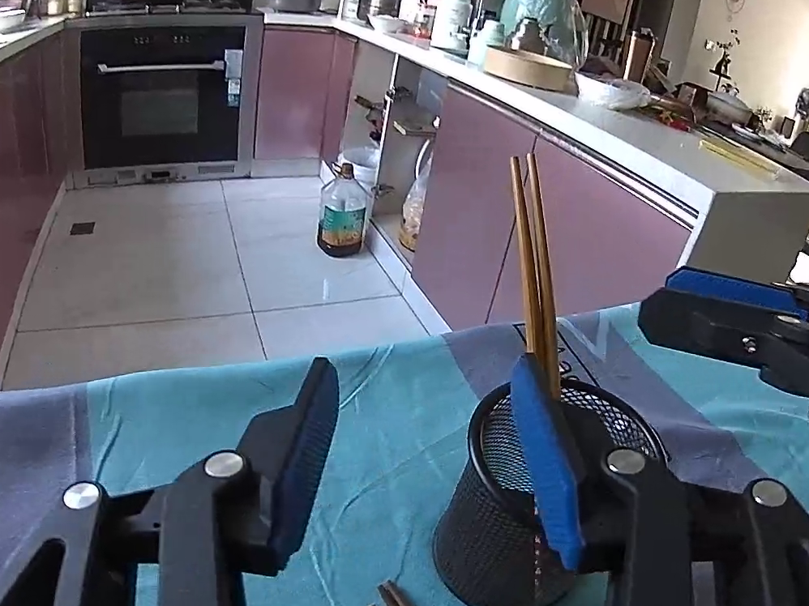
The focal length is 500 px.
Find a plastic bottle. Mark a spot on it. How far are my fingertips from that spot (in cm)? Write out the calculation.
Where the fingertips would meet: at (422, 371), depth ≈ 13.1 cm
Plastic bottle: at (344, 203), depth ≈ 174.7 cm
Forward = object depth - fingertip depth = 174.7 - 13.1 = 161.6 cm
Right of the fingertips ≈ -28.0 cm
Down from the fingertips ≈ -16.9 cm
Distance = √(forward² + right² + down²) = √(161.6² + (-28.0)² + (-16.9)²) = 164.9 cm
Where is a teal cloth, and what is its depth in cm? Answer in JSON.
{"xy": [398, 455], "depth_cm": 29.0}
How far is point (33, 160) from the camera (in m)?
1.414
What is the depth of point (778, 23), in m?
4.024
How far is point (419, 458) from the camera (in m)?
0.290
